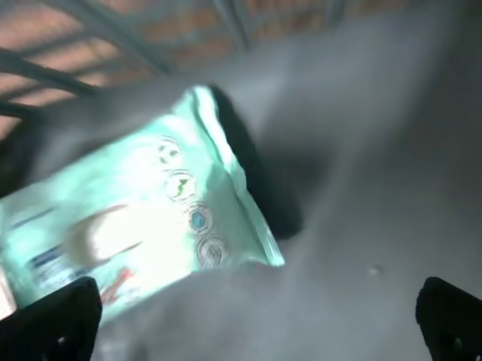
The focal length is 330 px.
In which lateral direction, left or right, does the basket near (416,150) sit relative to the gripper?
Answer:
Right.
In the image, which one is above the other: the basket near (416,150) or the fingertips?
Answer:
The basket near (416,150).
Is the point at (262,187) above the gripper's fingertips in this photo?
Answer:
Yes.
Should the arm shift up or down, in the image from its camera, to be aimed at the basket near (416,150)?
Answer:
Up.
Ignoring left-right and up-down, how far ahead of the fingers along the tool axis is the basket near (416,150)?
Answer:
0.070 m.
